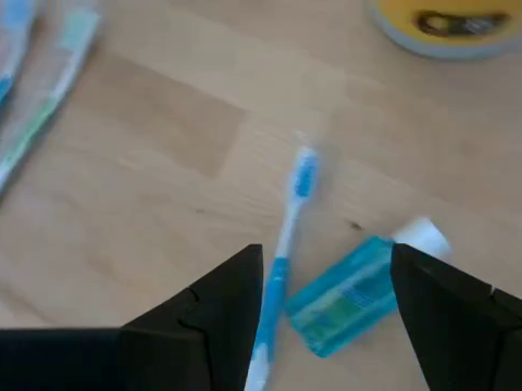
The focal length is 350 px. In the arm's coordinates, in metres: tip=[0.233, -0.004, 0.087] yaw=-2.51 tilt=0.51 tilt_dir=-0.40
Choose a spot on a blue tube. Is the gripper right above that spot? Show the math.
Blue tube: pixel (351, 295)
Going straight down, the gripper lands at: (358, 241)
Offset right in the image ≈ -0.002 m
Offset up in the image ≈ -0.028 m
Image right, in the arm's axes = (cos(yaw), sin(yaw)) = (cos(-2.51), sin(-2.51)) = (-0.807, -0.590)
Image up, in the arm's axes = (-sin(yaw), cos(yaw)) = (0.590, -0.807)
Move = offset right * image right + offset up * image up = -0.002 * (-0.807, -0.590) + (-0.028) * (0.590, -0.807) = (-0.015, 0.024) m
Target = tip + move = (0.233, -0.004) + (-0.015, 0.024) = (0.218, 0.020) m
Length of the move = sqrt((-0.015)^2 + 0.024^2) = 0.028 m
Lined up (within 0.02 m)? 0.028 >= 0.02, so no
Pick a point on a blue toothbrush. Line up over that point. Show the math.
Blue toothbrush: pixel (286, 244)
Going straight down, the gripper lands at: (358, 241)
Offset right in the image ≈ -0.042 m
Offset up in the image ≈ -0.003 m
Image right, in the arm's axes = (cos(yaw), sin(yaw)) = (cos(-2.51), sin(-2.51)) = (-0.807, -0.590)
Image up, in the arm's axes = (-sin(yaw), cos(yaw)) = (0.590, -0.807)
Move = offset right * image right + offset up * image up = -0.042 * (-0.807, -0.590) + (-0.003) * (0.590, -0.807) = (0.032, 0.027) m
Target = tip + move = (0.233, -0.004) + (0.032, 0.027) = (0.265, 0.023) m
Length of the move = sqrt(0.032^2 + 0.027^2) = 0.042 m
Lined up before moving (within 0.02 m)? 0.042 >= 0.02, so no
